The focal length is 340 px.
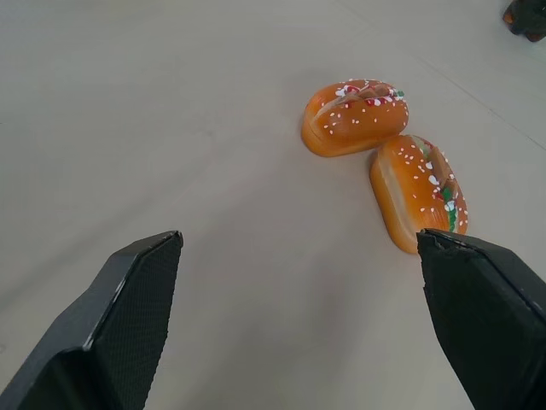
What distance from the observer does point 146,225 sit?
0.17 meters

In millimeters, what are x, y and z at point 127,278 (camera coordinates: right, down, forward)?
(-29, 15, 68)

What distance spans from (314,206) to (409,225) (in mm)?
58

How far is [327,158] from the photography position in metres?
0.23

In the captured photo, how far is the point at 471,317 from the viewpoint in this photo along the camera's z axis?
0.07 metres

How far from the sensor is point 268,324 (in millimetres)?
152

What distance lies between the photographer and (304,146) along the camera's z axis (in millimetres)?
232

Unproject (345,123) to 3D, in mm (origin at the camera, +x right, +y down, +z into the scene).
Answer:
(50, -53, 217)

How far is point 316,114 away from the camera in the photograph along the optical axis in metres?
0.22

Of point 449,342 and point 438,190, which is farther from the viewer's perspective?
point 438,190

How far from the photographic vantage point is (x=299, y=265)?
18.1 cm

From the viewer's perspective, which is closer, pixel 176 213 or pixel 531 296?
pixel 531 296

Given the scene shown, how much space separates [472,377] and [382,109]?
0.607 ft

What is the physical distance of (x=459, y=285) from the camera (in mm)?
76

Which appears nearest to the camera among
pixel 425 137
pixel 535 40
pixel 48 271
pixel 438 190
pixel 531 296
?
pixel 531 296

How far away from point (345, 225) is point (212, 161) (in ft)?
0.30

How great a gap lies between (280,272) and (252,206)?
0.04m

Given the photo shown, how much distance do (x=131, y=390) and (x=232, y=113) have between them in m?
0.19

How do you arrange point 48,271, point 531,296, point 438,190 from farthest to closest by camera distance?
point 438,190, point 48,271, point 531,296

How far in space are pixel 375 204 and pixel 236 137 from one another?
102 mm

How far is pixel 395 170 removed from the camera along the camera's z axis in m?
0.21

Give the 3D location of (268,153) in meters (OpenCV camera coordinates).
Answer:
(0.000, -0.034, 0.220)

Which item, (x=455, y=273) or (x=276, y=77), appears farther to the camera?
(x=276, y=77)
